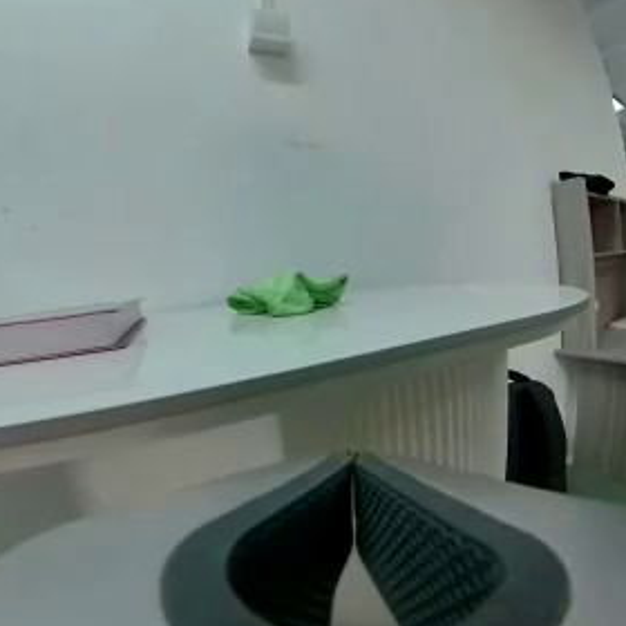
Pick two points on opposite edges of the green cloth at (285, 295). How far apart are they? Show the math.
Real span ≈ 12.6 cm
Opposite edges: (231, 295), (340, 295)
Apparent span = 340 - 231 = 109 px
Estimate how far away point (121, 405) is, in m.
0.11
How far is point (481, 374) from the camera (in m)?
0.29
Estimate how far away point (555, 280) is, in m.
1.06
